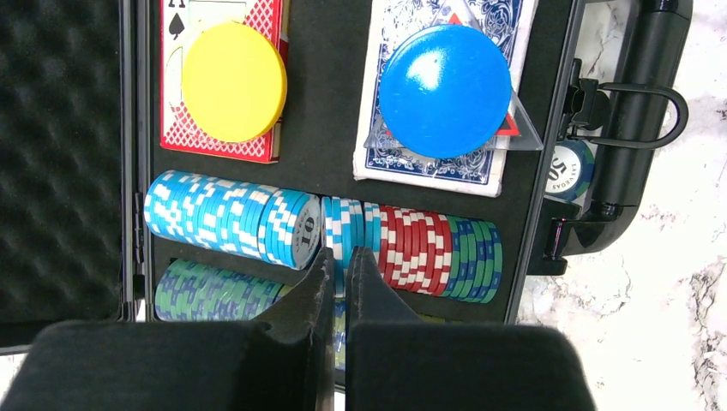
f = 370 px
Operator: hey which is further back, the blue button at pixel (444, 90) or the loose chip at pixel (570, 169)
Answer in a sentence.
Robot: Measured from the camera, the farther of the blue button at pixel (444, 90) and the loose chip at pixel (570, 169) is the loose chip.
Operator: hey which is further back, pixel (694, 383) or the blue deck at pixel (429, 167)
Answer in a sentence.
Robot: Measured from the camera, the farther of pixel (694, 383) and the blue deck at pixel (429, 167) is pixel (694, 383).
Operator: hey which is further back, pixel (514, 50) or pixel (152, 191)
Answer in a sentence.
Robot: Measured from the camera, the farther of pixel (514, 50) and pixel (152, 191) is pixel (152, 191).
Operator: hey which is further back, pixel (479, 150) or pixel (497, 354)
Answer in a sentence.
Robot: Measured from the camera, the farther of pixel (479, 150) and pixel (497, 354) is pixel (479, 150).
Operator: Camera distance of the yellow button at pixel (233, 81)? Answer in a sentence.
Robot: Along the camera's viewing axis, the yellow button at pixel (233, 81) is 15.9 centimetres out.
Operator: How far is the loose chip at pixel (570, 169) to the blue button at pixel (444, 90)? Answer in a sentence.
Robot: As the crow flies, the loose chip at pixel (570, 169) to the blue button at pixel (444, 90) is 10.5 centimetres.
